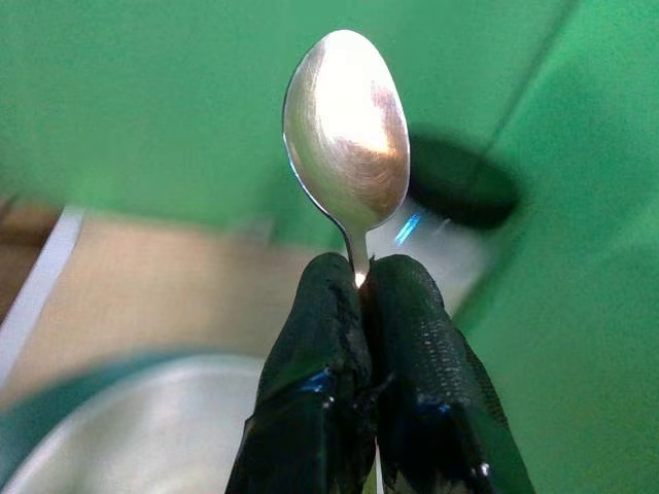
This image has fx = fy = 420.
[request] Estimate depth: the point at column 338, row 214. I need it in millimeters. Just the number.
[reply] 112
[request] What's the depth of the point at column 104, row 337 in this frame (millimeters)? Just the number.
[reply] 273
[request] closest to cam between the shiny metal spoon near column 347, row 128 and the point at column 490, row 104?
[reply] shiny metal spoon near column 347, row 128
[request] I'd like the distance from the camera to the point at column 335, row 90. I need it in millimeters. Just the number.
[reply] 115
[request] Taking depth into account, what's the distance between the point at column 335, row 90 and the shiny metal spoon near column 347, row 128 (millimeters)? Just the number.
[reply] 11
[request] If I'm looking through this camera, how far away is the point at column 424, row 332 (millimeters)? Just the number.
[reply] 65
[request] Figure out the depth difference between the point at column 135, row 314 and the closer point at column 326, row 87
I need it in millimeters. Just the number.
[reply] 177
[request] How far off is the point at column 326, row 87 from the point at column 490, row 104 (millimeters)? Just the number.
[reply] 229
